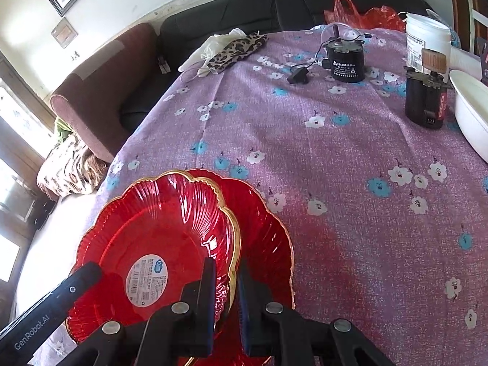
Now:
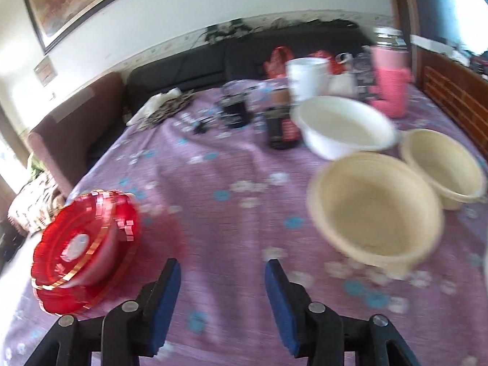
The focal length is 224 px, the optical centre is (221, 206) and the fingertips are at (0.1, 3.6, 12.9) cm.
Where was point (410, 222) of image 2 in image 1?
out of view
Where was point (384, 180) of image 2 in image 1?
out of view
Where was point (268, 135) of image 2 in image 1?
[408, 104]
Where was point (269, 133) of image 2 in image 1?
[413, 102]
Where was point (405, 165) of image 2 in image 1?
out of view
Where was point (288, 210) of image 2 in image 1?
[458, 223]
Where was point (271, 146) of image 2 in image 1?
[420, 121]
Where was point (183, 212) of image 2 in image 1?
[329, 212]
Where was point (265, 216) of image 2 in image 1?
[437, 230]
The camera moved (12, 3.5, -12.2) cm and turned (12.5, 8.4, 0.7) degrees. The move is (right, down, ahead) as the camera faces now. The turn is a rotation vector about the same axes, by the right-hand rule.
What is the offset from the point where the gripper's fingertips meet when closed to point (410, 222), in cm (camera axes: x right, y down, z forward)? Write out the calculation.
Same point in image 1: out of view, so can't triangulate
Estimated depth ≈ 18.5 cm
Right of the camera ≈ 21.6 cm
Down from the camera ≈ 1.8 cm
Offset = (right, down, depth) - fingertips = (21.6, 1.8, 18.5) - (0.1, 3.6, 12.9) = (21.5, -1.8, 5.6) cm
Would closing now pinch that exact spot? no
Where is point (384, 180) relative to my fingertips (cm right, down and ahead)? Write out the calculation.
Same point in image 1: out of view, so can't triangulate
Estimated depth ≈ 21.6 cm
Right of the camera ≈ 19.8 cm
Down from the camera ≈ -3.1 cm
Offset = (right, down, depth) - fingertips = (19.8, -3.1, 21.6) - (0.1, 3.6, 12.9) = (19.7, -6.7, 8.7) cm
Would closing now pinch that exact spot? no
